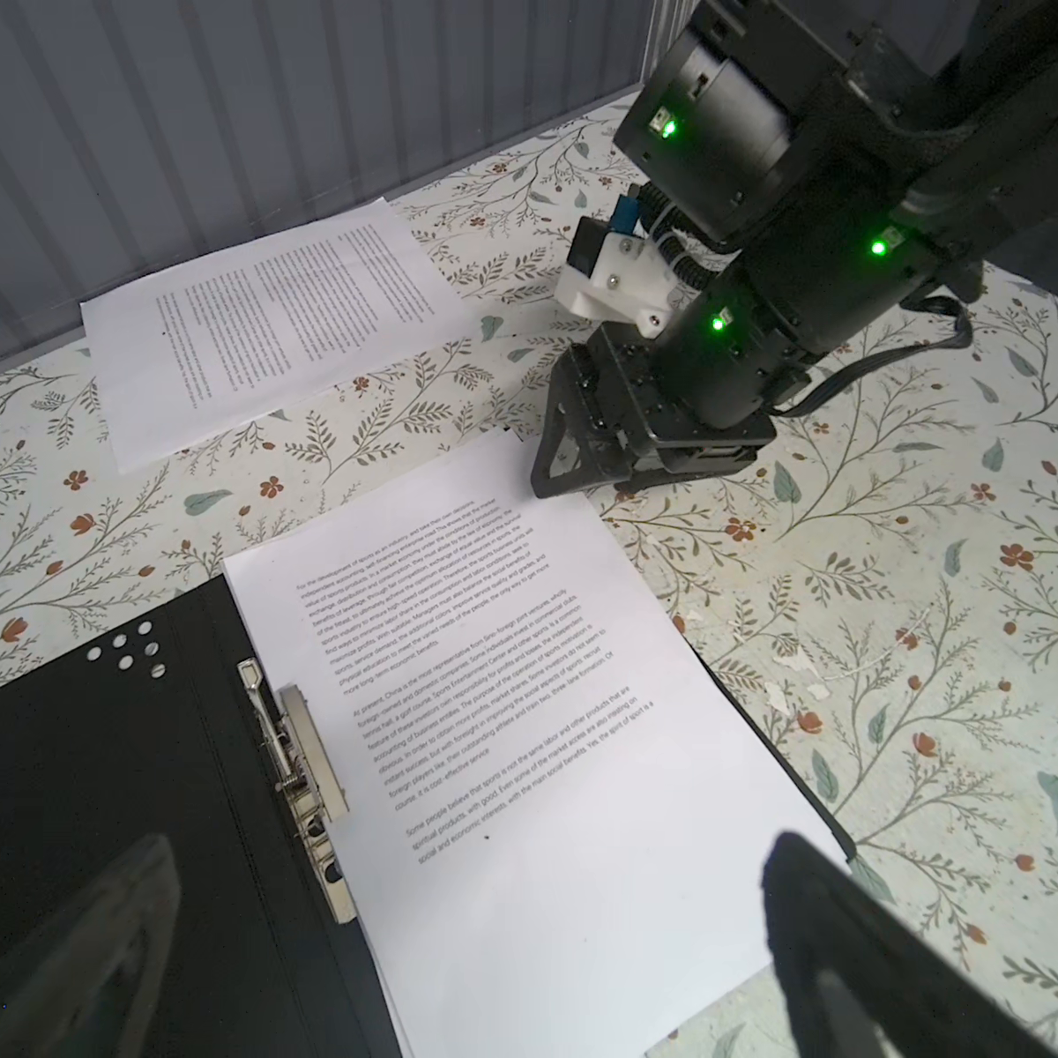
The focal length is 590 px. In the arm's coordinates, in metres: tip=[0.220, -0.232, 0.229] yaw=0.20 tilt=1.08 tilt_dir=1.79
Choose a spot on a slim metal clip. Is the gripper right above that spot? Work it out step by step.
Slim metal clip: at (309, 778)
Where the gripper would land: (485, 941)
Offset right in the image: about -0.086 m
Offset up in the image: about 0.064 m
Image right, in the arm's axes = (cos(yaw), sin(yaw)) = (cos(0.20), sin(0.20)) = (0.980, 0.199)
Image up, in the arm's axes = (-sin(yaw), cos(yaw)) = (-0.199, 0.980)
Move = offset right * image right + offset up * image up = -0.086 * (0.980, 0.199) + 0.064 * (-0.199, 0.980) = (-0.097, 0.046) m
Goal = tip + move = (0.220, -0.232) + (-0.097, 0.046) = (0.123, -0.186) m
Distance to move = sqrt((-0.097)^2 + 0.046^2) = 0.107 m
Lined up (within 0.02 m)? 0.107 >= 0.02, so no
